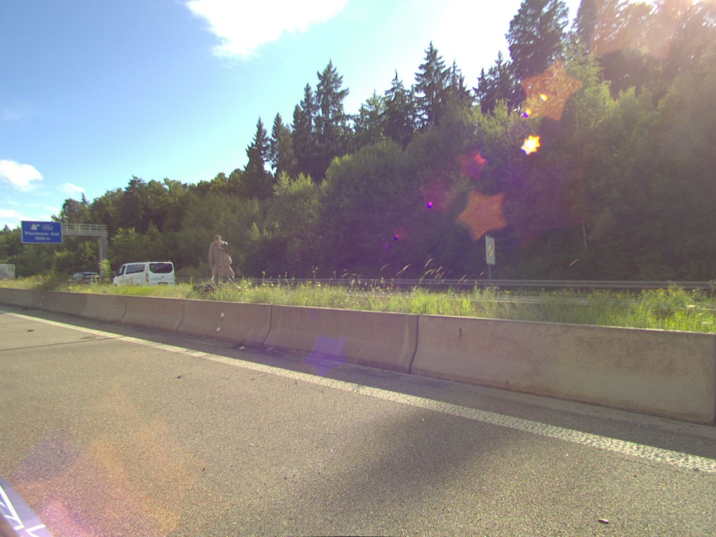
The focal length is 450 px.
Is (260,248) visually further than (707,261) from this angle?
Yes

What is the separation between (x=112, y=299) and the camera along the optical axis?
1425 cm

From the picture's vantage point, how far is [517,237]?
30434 mm

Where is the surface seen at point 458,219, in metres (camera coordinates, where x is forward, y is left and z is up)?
(32.01, -7.17, 3.43)

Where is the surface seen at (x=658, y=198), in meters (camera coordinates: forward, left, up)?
(22.03, -14.76, 3.36)

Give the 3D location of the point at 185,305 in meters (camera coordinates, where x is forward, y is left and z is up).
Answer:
(11.36, 4.42, -0.92)

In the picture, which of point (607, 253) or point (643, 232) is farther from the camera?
point (607, 253)

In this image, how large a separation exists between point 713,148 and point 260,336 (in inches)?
880

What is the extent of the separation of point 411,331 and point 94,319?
1251cm

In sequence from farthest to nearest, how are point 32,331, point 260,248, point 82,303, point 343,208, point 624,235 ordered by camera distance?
point 260,248 → point 343,208 → point 624,235 → point 82,303 → point 32,331

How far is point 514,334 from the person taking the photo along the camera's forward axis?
5.68 metres

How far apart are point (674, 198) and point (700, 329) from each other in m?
26.4

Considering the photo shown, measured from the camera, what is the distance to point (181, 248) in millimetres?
56246

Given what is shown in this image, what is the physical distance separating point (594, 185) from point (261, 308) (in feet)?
66.8

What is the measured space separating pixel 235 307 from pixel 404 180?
954 inches

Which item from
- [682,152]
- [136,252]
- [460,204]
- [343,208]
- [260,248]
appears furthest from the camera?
[136,252]

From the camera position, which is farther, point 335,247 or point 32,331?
point 335,247

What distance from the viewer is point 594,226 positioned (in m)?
23.6

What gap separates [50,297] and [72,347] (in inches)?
459

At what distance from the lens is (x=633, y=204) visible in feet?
86.0

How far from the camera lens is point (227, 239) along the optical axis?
12.5m

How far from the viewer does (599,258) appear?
24845 millimetres

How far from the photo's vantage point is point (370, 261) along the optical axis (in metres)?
36.8
